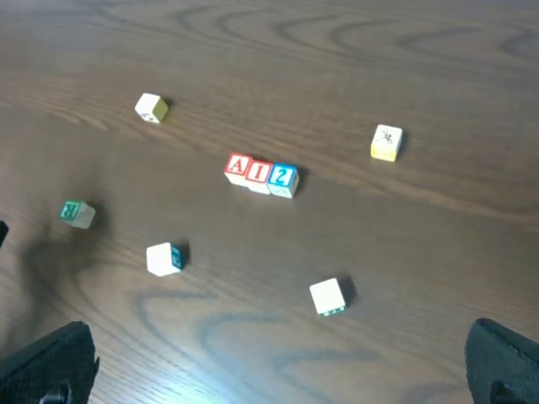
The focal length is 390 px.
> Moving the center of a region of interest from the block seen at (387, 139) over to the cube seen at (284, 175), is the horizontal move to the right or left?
left
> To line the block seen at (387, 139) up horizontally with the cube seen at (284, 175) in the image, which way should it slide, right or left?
left
